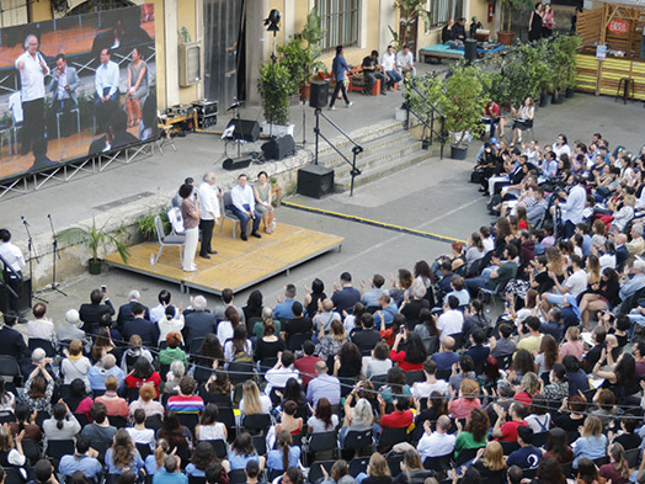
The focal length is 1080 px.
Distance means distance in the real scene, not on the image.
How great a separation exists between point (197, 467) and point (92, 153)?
10755mm

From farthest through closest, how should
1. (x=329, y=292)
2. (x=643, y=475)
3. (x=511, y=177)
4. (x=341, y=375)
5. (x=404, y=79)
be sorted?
1. (x=404, y=79)
2. (x=511, y=177)
3. (x=329, y=292)
4. (x=341, y=375)
5. (x=643, y=475)

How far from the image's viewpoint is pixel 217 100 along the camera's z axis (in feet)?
76.9

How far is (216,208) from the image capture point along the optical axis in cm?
1666

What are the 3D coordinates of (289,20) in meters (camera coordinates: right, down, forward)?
(-0.73, -4.98, 24.39)

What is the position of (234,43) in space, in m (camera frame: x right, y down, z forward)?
(-1.92, -4.32, 23.62)

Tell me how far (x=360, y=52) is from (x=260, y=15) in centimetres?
408

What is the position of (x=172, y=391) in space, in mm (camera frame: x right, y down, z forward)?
(-1491, 1485, 10812)

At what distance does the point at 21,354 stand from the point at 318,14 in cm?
1506

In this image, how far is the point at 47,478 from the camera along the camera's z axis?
922 centimetres

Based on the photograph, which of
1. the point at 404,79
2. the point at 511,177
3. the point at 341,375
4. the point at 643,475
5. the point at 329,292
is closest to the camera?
the point at 643,475

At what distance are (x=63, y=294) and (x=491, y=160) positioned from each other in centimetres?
877

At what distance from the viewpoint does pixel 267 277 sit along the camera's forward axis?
16.6 meters

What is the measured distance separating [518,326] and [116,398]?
190 inches

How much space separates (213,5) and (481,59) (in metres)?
7.69

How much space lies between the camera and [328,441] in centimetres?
1022

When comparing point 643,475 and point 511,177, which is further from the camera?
point 511,177

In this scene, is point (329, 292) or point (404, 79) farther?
point (404, 79)

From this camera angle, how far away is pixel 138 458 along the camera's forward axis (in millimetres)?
9797

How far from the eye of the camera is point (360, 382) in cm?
1076

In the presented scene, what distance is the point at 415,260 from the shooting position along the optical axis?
1758 centimetres

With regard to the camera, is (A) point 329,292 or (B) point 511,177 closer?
(A) point 329,292

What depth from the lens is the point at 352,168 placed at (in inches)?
834
